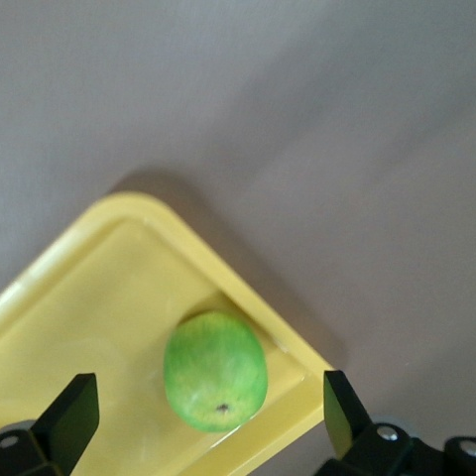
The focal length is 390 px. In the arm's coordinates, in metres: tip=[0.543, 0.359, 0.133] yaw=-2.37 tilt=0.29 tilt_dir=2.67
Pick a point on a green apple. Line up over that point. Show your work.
Green apple: at (215, 367)
Going straight down, the gripper lands at: (203, 268)
Gap right in the image ≈ 0.004 m
Gap up in the image ≈ -0.059 m
Image right, in the arm's axes = (cos(yaw), sin(yaw)) = (cos(-2.37), sin(-2.37)) = (-0.717, -0.697)
Image up, in the arm's axes = (-sin(yaw), cos(yaw)) = (0.697, -0.717)
Move = gap right × image right + gap up × image up = 0.004 × (-0.717, -0.697) + (-0.059) × (0.697, -0.717) = (-0.044, 0.040) m
Goal = tip + move = (0.543, 0.359) + (-0.044, 0.040) = (0.499, 0.399) m
Length of the move = √((-0.044)² + 0.040²) = 0.059 m
Already lined up (within 0.02 m)? 0.059 ≥ 0.02, so no
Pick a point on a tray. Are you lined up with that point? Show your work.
Tray: at (98, 304)
Going straight down, the gripper lands at: (203, 268)
Gap right in the image ≈ -0.081 m
Gap up in the image ≈ -0.039 m
Image right, in the arm's axes = (cos(yaw), sin(yaw)) = (cos(-2.37), sin(-2.37)) = (-0.717, -0.697)
Image up, in the arm's axes = (-sin(yaw), cos(yaw)) = (0.697, -0.717)
Move = gap right × image right + gap up × image up = -0.081 × (-0.717, -0.697) + (-0.039) × (0.697, -0.717) = (0.031, 0.084) m
Goal = tip + move = (0.543, 0.359) + (0.031, 0.084) = (0.574, 0.443) m
Length of the move = √(0.031² + 0.084²) = 0.090 m
Lined up (within 0.02 m)? 0.090 ≥ 0.02, so no
